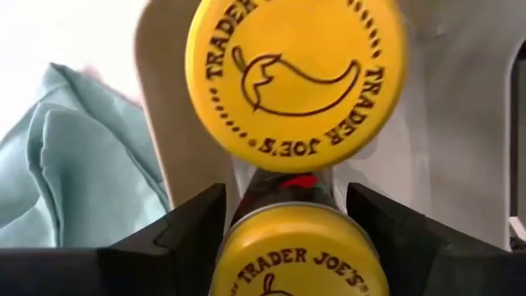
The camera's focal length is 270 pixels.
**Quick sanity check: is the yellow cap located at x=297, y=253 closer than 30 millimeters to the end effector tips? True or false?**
false

